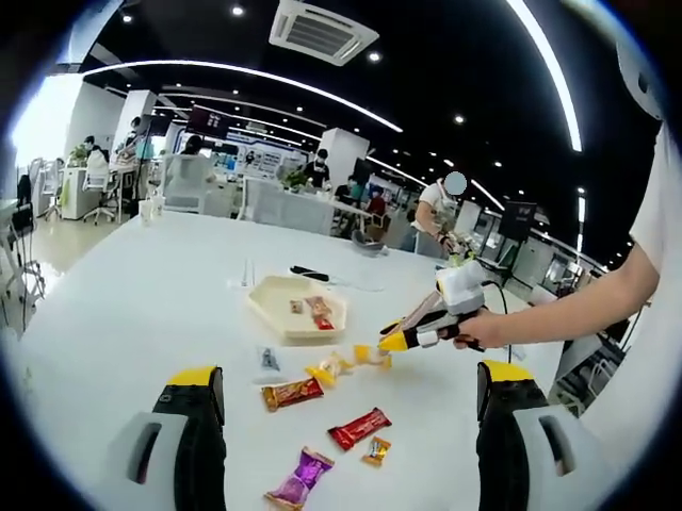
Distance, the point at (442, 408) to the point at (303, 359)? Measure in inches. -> 10.3 inches
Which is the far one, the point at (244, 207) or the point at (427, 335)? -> the point at (244, 207)
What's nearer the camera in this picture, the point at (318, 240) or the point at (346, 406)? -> the point at (346, 406)
